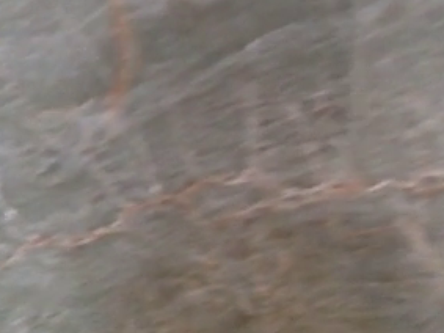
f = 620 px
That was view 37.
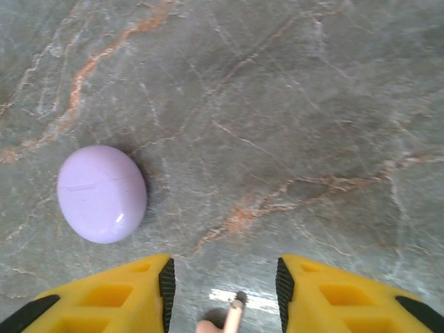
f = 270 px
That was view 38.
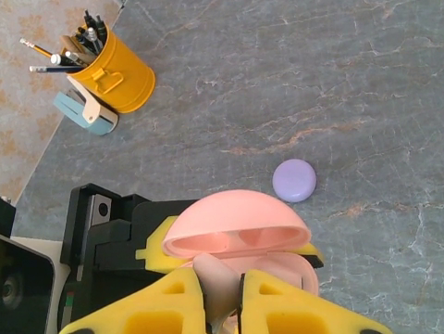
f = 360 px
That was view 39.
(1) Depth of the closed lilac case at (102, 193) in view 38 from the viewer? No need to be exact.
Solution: 124 millimetres.
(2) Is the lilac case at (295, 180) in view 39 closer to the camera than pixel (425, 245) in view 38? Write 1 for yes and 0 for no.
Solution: 0
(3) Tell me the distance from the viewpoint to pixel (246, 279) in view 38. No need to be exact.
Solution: 125 millimetres.
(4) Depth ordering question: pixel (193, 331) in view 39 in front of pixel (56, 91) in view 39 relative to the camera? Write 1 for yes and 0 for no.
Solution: 1
